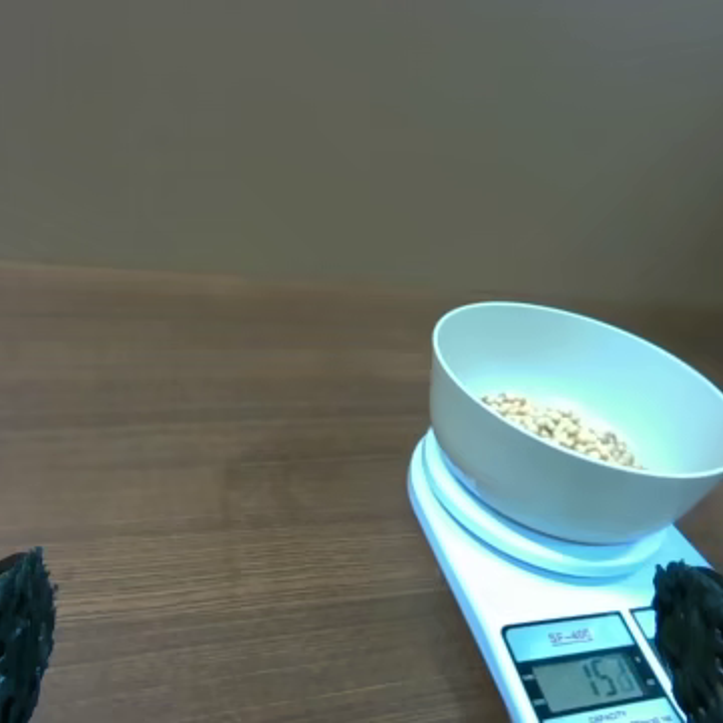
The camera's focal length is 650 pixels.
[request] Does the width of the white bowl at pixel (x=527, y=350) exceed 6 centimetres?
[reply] yes
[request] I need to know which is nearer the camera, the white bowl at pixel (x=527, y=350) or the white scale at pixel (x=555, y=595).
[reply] the white scale
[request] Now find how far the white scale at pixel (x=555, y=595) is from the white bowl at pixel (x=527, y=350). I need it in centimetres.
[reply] 16 centimetres
